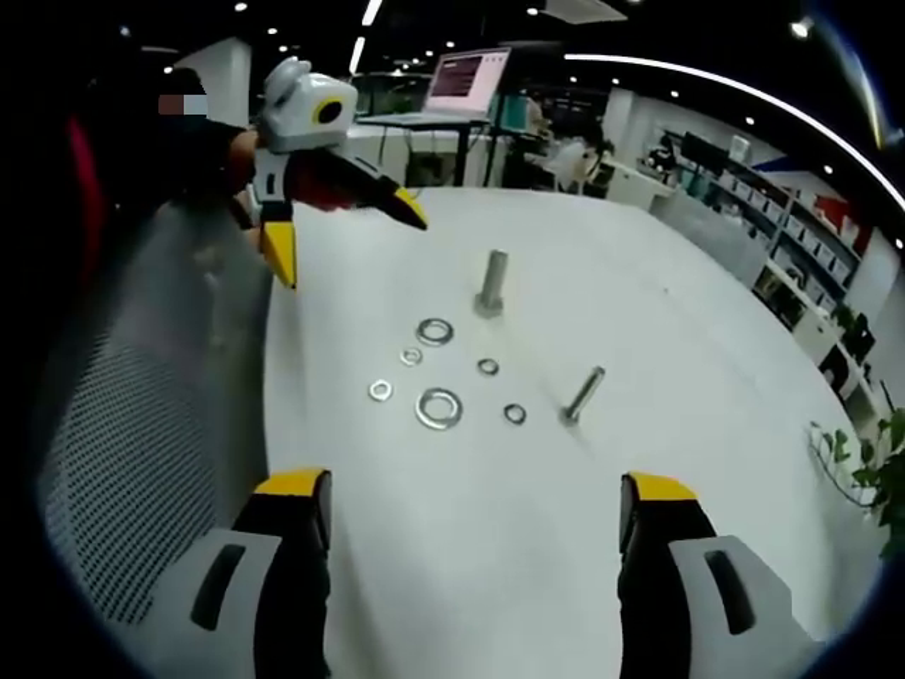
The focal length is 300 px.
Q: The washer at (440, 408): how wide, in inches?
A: Side to side, the width of the washer at (440, 408) is about 1.4 inches.
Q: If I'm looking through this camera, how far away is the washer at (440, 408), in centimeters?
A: Relative to the camera, the washer at (440, 408) sits at a depth of 22.5 centimeters.
